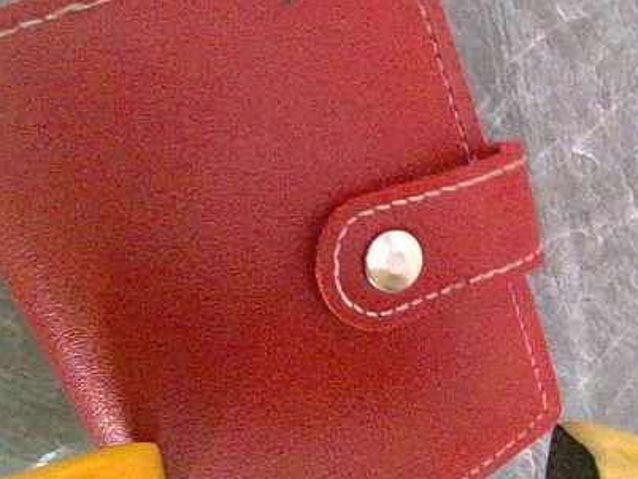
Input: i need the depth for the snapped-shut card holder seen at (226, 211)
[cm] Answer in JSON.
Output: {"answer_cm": 8.8}
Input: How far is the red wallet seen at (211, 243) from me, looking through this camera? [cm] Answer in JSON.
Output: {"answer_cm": 8.9}
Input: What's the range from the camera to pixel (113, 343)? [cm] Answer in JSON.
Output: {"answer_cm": 8.7}
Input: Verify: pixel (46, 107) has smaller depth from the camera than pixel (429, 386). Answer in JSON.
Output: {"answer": true}
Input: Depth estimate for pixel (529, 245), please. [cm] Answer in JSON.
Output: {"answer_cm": 10.1}
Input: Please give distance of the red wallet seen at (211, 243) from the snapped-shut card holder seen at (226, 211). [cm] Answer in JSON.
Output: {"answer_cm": 0.5}
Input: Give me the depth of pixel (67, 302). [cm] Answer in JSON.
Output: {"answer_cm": 8.5}
